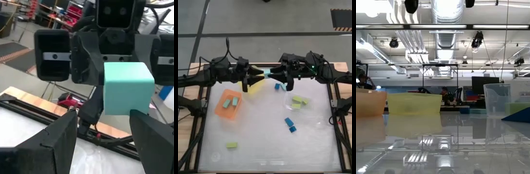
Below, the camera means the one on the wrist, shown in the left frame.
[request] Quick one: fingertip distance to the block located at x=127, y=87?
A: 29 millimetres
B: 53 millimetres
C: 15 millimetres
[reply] A
